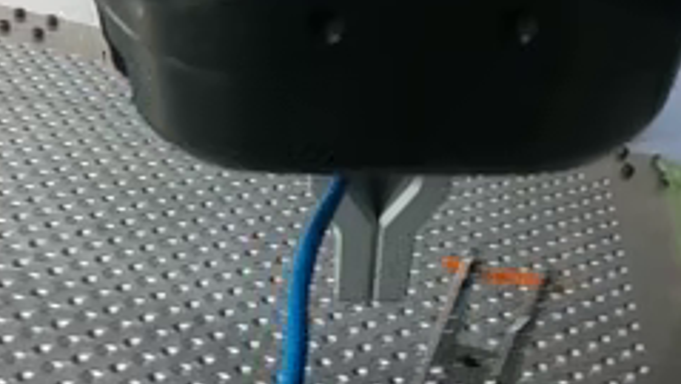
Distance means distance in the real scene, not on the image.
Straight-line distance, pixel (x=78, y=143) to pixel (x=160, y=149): 0.057 m.
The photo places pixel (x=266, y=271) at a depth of 0.518 m.
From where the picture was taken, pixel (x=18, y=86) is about 0.650 m away.
